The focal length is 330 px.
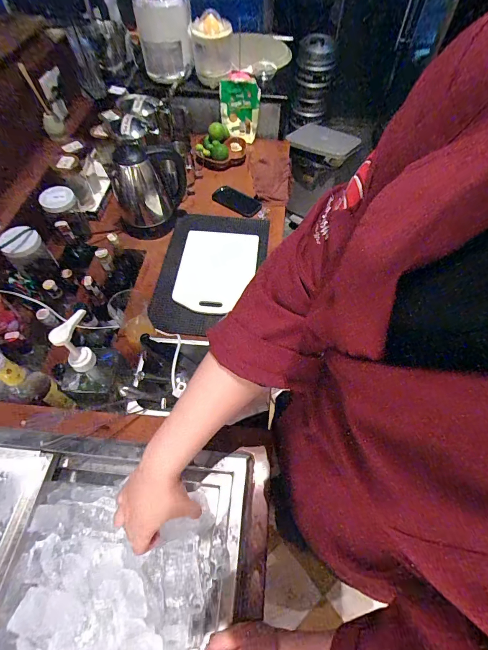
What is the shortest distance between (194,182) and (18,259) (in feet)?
2.039

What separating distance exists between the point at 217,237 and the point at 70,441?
697 mm

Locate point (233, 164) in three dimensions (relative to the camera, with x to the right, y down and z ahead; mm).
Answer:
(-40, -603, 1245)

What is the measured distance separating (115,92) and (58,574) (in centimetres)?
140.8

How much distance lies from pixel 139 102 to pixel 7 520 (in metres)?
1.171

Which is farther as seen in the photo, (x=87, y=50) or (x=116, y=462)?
(x=87, y=50)

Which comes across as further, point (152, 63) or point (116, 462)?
point (152, 63)

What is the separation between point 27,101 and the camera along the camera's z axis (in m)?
0.916

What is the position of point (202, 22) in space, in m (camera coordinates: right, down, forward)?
(-0.140, -1.015, 1.112)

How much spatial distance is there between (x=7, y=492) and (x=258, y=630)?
1.353 ft

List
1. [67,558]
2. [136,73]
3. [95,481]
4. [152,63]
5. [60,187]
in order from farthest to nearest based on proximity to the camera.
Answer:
[136,73] → [152,63] → [60,187] → [95,481] → [67,558]

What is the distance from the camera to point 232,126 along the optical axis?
4.220ft

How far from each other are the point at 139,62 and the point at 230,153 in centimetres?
68.8

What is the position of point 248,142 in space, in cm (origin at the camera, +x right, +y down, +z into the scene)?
(1.9, -72.1, 131.3)

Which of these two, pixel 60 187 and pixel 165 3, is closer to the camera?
pixel 60 187

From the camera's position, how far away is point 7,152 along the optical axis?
0.860m

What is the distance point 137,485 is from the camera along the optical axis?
41.2cm

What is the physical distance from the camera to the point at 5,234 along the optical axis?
2.627ft

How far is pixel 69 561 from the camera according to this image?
48.3 cm

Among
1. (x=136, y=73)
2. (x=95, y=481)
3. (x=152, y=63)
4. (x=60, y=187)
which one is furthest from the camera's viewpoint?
(x=136, y=73)

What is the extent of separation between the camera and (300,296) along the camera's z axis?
1.077 ft

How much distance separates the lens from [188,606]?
454 millimetres

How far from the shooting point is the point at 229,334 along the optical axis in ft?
1.234
